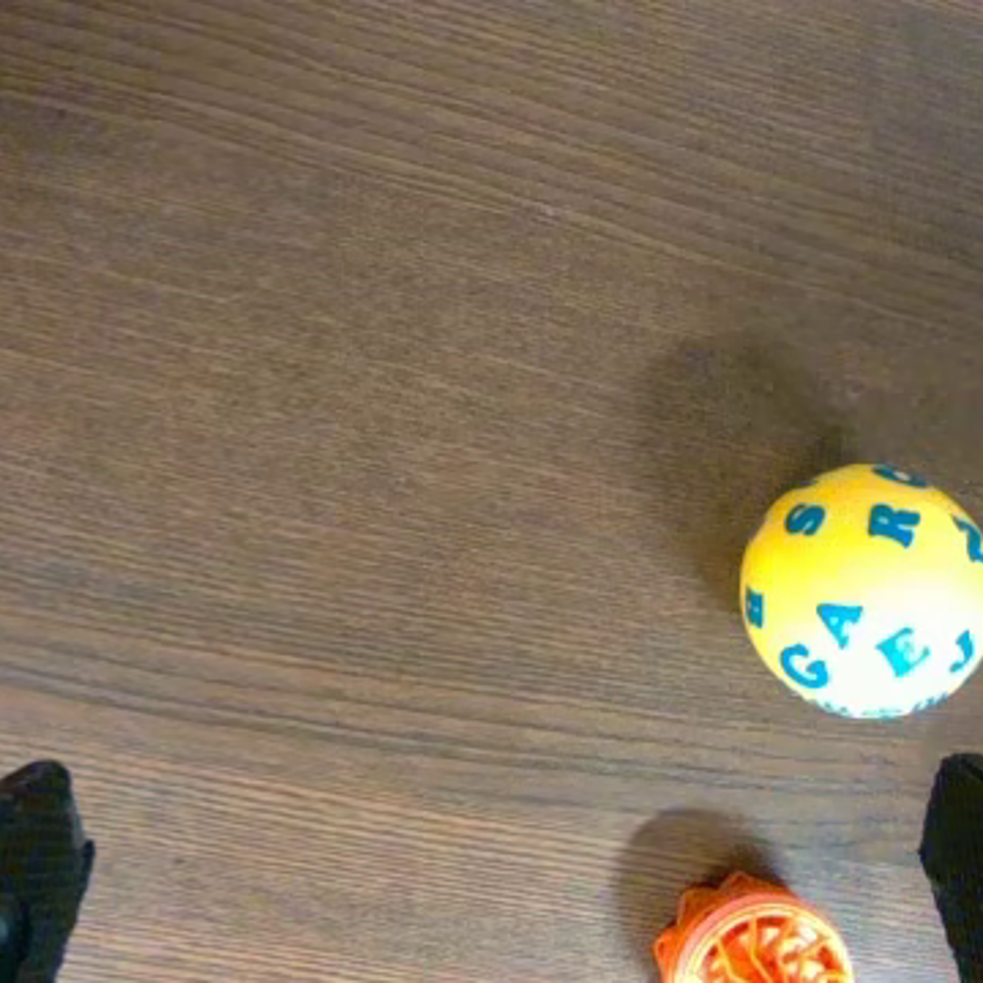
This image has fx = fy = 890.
1. Which of the gripper's sides, right or left, faces the yellow ball from the wrist camera's view?
right
2. Should a planner that only sees the right half of the picture be able to grasp the yellow ball?
yes
